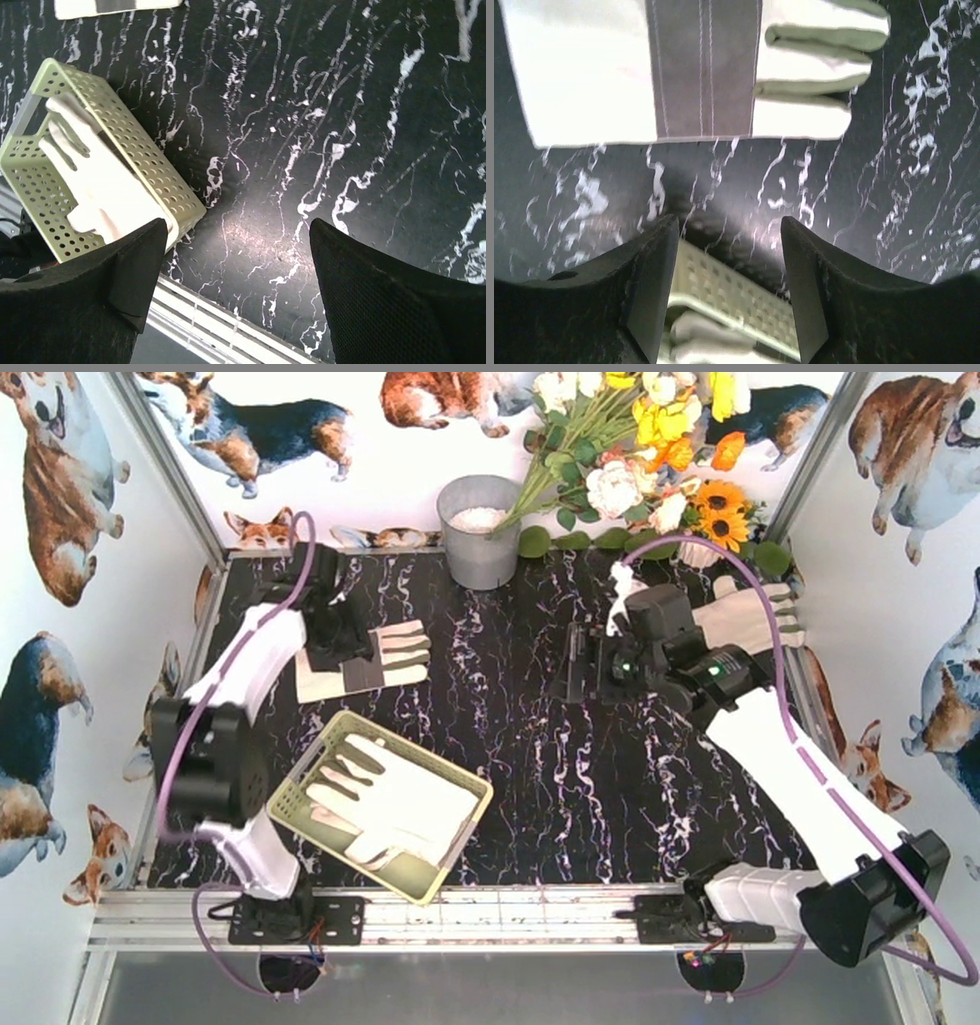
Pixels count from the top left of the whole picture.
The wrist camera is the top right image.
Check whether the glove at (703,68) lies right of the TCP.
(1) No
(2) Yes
(1)
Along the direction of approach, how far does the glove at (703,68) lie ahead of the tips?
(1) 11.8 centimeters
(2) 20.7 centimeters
(1)
